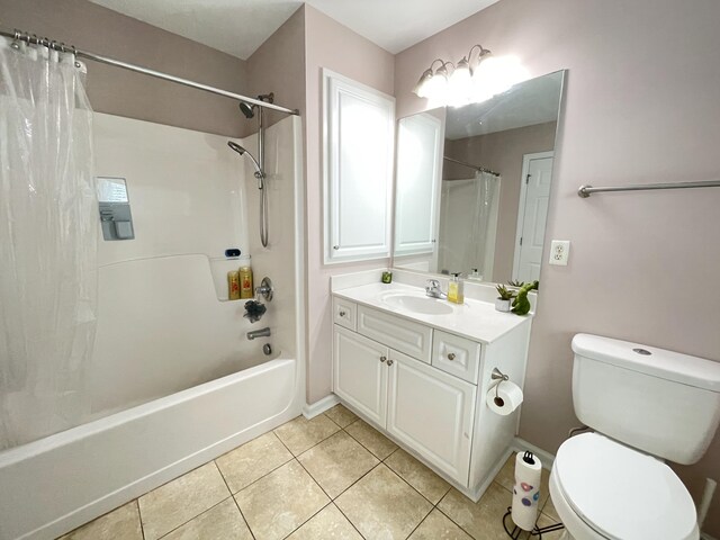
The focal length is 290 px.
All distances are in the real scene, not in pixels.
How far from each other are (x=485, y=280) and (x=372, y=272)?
740 millimetres

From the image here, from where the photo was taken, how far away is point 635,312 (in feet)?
3.89

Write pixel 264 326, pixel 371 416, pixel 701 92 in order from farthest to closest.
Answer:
pixel 264 326
pixel 371 416
pixel 701 92

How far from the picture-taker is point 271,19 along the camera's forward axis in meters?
1.64

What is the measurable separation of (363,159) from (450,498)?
1.87 m

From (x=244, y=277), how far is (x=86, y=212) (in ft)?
3.54

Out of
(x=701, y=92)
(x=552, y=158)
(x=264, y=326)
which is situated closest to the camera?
(x=701, y=92)

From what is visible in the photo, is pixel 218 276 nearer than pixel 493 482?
No

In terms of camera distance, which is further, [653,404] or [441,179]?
[441,179]

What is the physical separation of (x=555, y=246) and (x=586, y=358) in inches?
19.8

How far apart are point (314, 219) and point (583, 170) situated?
1323mm

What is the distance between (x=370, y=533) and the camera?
3.82ft

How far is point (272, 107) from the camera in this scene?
1.50 m

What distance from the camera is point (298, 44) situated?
61.6 inches

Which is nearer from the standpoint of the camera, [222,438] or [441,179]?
[222,438]

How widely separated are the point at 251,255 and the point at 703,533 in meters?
2.68

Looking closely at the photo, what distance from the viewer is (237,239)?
7.02 ft

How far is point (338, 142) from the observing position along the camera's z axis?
5.51 feet

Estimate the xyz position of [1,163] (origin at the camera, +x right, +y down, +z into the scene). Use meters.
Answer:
(-1.22, -0.36, 0.98)

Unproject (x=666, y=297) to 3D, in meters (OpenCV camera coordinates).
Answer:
(1.19, 0.11, 1.11)

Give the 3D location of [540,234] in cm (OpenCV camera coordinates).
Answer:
(89, -17, 141)

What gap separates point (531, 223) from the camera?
1442 mm

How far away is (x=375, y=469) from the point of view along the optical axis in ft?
4.82
